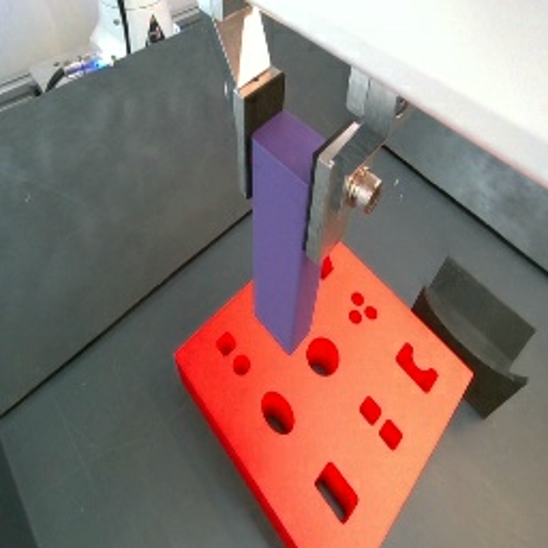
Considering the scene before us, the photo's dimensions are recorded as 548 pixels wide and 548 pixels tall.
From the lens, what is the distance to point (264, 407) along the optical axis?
0.349 m

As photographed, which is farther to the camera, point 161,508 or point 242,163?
point 161,508

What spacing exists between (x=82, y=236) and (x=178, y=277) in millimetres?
123

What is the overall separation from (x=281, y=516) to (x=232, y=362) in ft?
0.389

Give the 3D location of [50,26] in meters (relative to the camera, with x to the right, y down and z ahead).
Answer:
(-0.450, -0.388, 0.688)

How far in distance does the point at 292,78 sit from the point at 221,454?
40.9cm

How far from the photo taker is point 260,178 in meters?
0.150

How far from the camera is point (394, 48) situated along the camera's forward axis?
6.9cm

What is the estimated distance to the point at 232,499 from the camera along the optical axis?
333mm

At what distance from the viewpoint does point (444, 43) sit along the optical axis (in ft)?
0.210

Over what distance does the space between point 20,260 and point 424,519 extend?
1.507 ft

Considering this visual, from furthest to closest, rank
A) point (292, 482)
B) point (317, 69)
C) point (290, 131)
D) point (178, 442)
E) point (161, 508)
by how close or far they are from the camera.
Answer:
point (317, 69) → point (178, 442) → point (161, 508) → point (292, 482) → point (290, 131)

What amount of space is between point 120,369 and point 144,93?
0.248 m

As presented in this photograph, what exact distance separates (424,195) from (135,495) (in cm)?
53.0

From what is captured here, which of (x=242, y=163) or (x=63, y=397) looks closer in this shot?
(x=242, y=163)

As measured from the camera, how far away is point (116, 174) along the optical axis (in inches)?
15.77

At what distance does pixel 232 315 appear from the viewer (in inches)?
14.74

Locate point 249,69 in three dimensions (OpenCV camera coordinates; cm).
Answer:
(-0.7, -6.3, 13.6)

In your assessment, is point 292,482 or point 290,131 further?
point 292,482

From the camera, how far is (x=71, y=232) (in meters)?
0.377

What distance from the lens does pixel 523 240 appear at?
1.640 feet

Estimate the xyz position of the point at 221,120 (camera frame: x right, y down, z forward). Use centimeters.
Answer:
(-6.4, -16.3, 46.8)

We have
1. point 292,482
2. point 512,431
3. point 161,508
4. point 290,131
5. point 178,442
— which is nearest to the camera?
point 290,131
